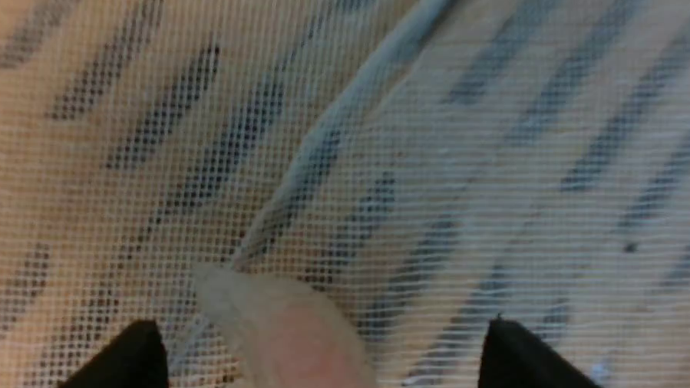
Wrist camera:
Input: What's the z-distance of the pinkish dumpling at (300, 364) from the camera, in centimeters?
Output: 12.6
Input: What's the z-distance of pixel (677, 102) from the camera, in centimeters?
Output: 14.2
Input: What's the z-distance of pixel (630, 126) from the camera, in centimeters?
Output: 14.1
